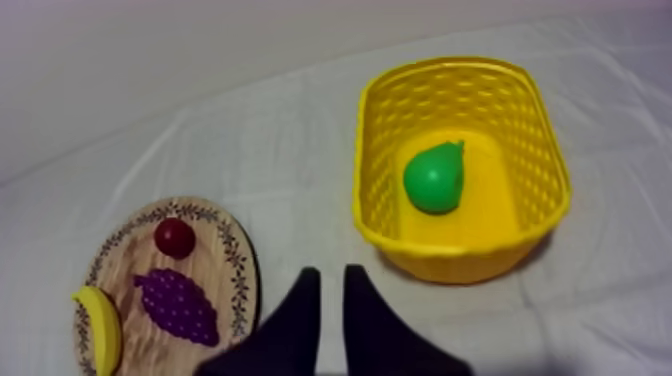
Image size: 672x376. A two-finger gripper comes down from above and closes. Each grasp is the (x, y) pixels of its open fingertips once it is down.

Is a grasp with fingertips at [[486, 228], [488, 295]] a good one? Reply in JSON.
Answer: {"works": true}

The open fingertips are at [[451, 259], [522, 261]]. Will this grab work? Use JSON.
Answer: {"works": false, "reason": "too_narrow"}

